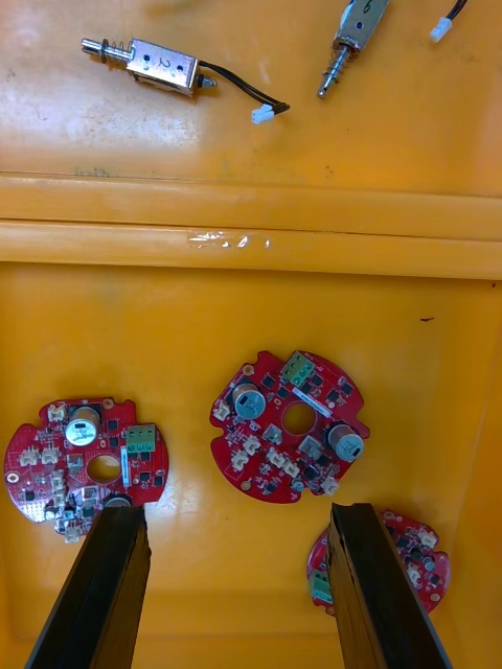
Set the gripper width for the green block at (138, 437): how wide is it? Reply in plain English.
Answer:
Width-wise, the green block at (138, 437) comes in at 1.6cm.
